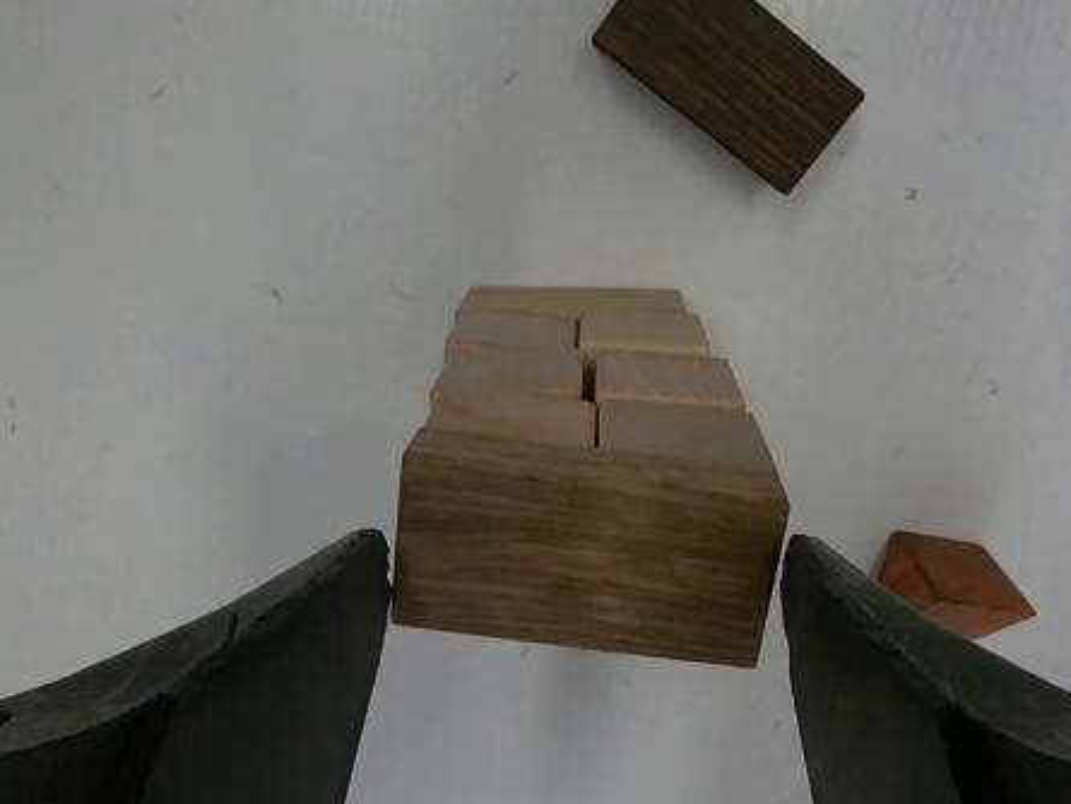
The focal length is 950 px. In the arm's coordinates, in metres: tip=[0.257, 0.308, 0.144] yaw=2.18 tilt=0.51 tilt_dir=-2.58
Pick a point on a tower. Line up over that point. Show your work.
Tower: at (586, 383)
Spot straight below the gripper: (582, 552)
Offset right in the image: about -0.001 m
Offset up in the image: about 0.011 m
Image right, in the arm's axes = (cos(yaw), sin(yaw)) = (cos(2.18), sin(2.18)) = (-0.572, 0.820)
Image up, in the arm's axes = (-sin(yaw), cos(yaw)) = (-0.820, -0.572)
Move = offset right * image right + offset up * image up = -0.001 * (-0.572, 0.820) + 0.011 * (-0.820, -0.572) = (-0.008, -0.007) m
Goal = tip + move = (0.257, 0.308) + (-0.008, -0.007) = (0.249, 0.301) m
Length of the move = sqrt((-0.008)^2 + (-0.007)^2) = 0.011 m
Lined up already (within 0.02 m)? 0.011 < 0.02, so yes
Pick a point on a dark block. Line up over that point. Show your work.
Dark block: at (586, 550)
Spot straight below the gripper: (582, 552)
Offset right in the image: about 0.000 m
Offset up in the image: about 0.002 m
Image right, in the arm's axes = (cos(yaw), sin(yaw)) = (cos(2.18), sin(2.18)) = (-0.572, 0.820)
Image up, in the arm's axes = (-sin(yaw), cos(yaw)) = (-0.820, -0.572)
Move = offset right * image right + offset up * image up = 0.000 * (-0.572, 0.820) + 0.002 * (-0.820, -0.572) = (-0.002, -0.001) m
Goal = tip + move = (0.257, 0.308) + (-0.002, -0.001) = (0.255, 0.307) m
Length of the move = sqrt((-0.002)^2 + (-0.001)^2) = 0.002 m
Lined up already (within 0.02 m)? 0.002 < 0.02, so yes
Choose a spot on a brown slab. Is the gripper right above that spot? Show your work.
Brown slab: at (732, 27)
Spot straight below the gripper: (582, 552)
Offset right in the image: about 0.033 m
Offset up in the image: about 0.081 m
Image right, in the arm's axes = (cos(yaw), sin(yaw)) = (cos(2.18), sin(2.18)) = (-0.572, 0.820)
Image up, in the arm's axes = (-sin(yaw), cos(yaw)) = (-0.820, -0.572)
Move = offset right * image right + offset up * image up = 0.033 * (-0.572, 0.820) + 0.081 * (-0.820, -0.572) = (-0.085, -0.019) m
Goal = tip + move = (0.257, 0.308) + (-0.085, -0.019) = (0.172, 0.289) m
Length of the move = sqrt((-0.085)^2 + (-0.019)^2) = 0.087 m
Lined up (within 0.02 m)? 0.087 >= 0.02, so no
